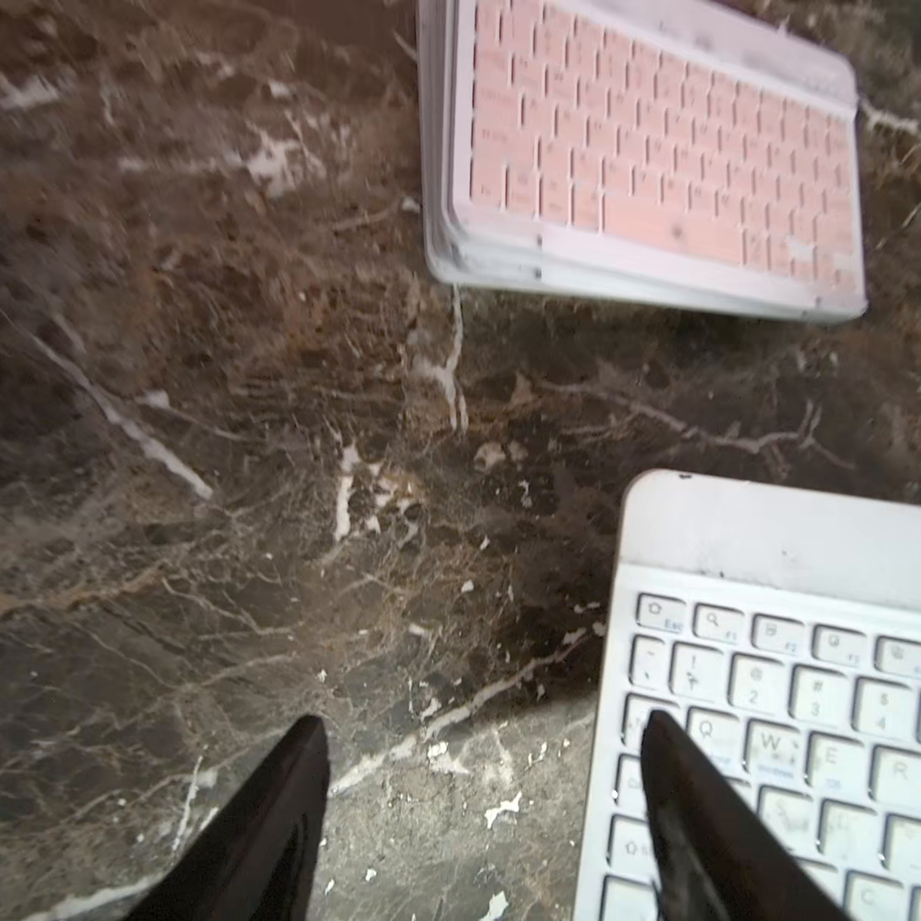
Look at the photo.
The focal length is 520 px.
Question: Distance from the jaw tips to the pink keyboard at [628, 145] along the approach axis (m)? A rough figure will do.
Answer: 0.21 metres

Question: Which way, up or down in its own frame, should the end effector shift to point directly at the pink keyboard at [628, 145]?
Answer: up

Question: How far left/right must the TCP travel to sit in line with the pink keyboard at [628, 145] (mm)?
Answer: right 69 millimetres

